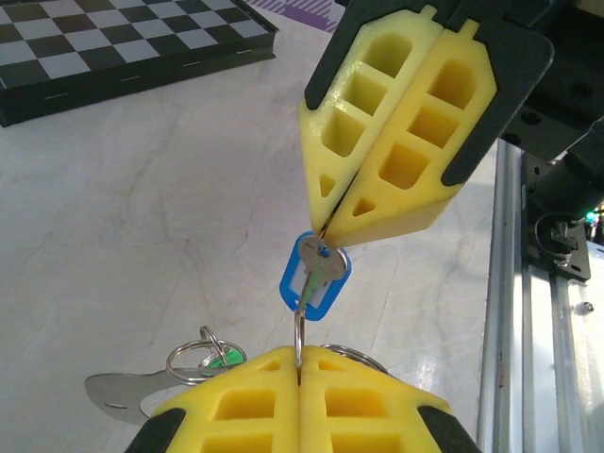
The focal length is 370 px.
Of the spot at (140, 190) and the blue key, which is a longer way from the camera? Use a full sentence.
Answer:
Of the spot at (140, 190) and the blue key, the more remote from the camera is the spot at (140, 190).
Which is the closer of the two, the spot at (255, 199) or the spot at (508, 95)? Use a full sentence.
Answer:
Comparing the spot at (255, 199) with the spot at (508, 95), the nearer to the camera is the spot at (508, 95).
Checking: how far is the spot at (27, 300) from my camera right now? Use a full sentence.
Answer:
The distance between the lens and the spot at (27, 300) is 11.1 in.
